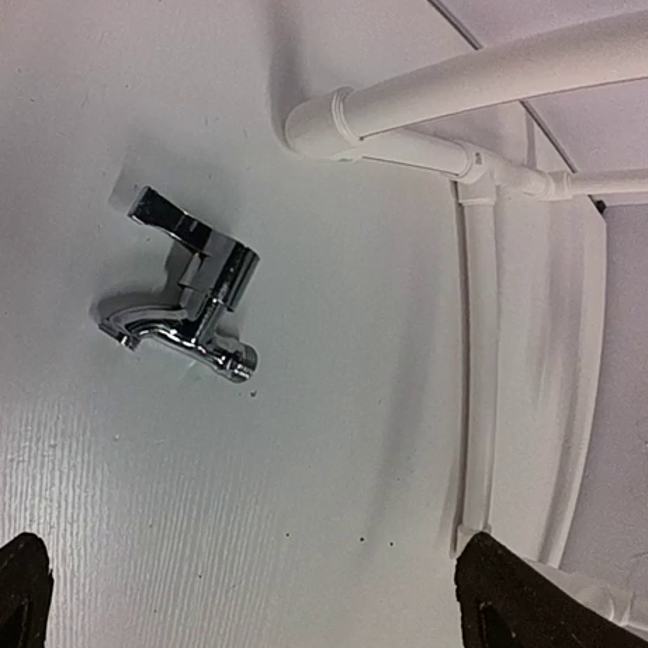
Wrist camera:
Q: After mirroring the image top-to-bottom, is the faucet at (218, 273) on the left or right side?
Options: left | right
A: left
Q: To slide the faucet at (218, 273) until it touches the pipe at (589, 62), which way, left or right, must the faucet at (218, 273) be pushed as seen in the image?
Options: right | left
A: right
Q: If y grows downward from the top of the photo, does the pipe at (589, 62) have a smaller y than the faucet at (218, 273)?
Options: no | yes
A: yes
Q: To slide the pipe at (589, 62) to the horizontal centre of the photo, which way should it move, left or right?
Options: right | left
A: left
